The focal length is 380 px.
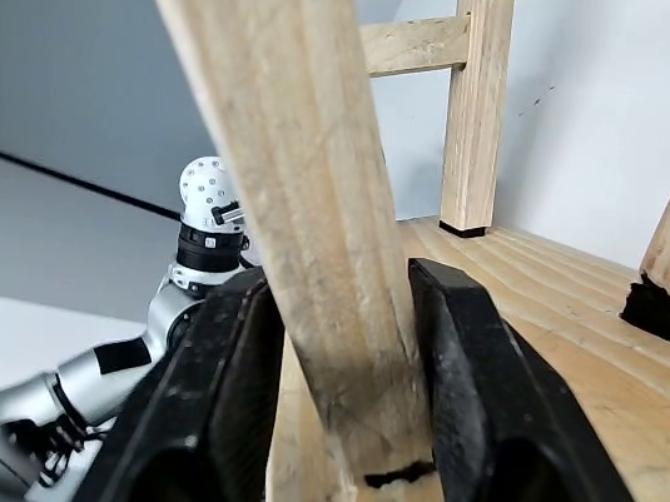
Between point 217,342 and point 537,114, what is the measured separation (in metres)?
0.269

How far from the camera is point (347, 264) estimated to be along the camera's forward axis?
0.221 ft

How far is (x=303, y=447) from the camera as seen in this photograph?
9.3 centimetres

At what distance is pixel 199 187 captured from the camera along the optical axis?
13.77 inches

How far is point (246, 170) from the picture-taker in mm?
62

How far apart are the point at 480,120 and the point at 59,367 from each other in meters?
0.403

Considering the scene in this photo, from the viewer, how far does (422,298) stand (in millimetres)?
77

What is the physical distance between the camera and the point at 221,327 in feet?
0.216

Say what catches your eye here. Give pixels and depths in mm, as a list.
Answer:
- crossbar (417, 45): 215 mm

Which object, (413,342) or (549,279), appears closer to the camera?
(413,342)

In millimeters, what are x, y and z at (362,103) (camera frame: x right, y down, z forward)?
(5, -24, 62)

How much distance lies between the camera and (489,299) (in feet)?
0.226

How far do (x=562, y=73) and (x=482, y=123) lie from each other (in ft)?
0.255

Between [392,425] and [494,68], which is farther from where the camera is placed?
[494,68]

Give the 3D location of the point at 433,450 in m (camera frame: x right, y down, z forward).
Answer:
(0.020, 0.040, 0.076)

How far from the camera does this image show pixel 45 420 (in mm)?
321

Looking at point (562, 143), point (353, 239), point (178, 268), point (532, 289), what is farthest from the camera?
point (178, 268)

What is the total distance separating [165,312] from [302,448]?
30.5 centimetres
